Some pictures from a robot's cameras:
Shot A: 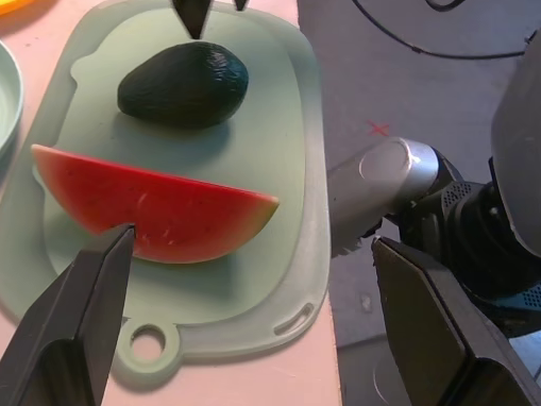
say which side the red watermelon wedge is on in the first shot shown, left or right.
Left
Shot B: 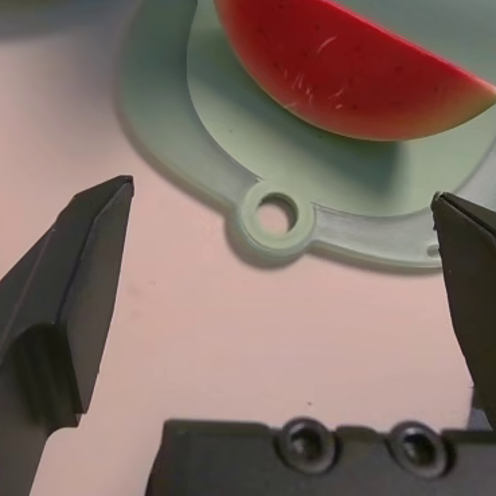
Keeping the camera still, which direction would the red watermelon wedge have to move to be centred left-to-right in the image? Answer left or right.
Left
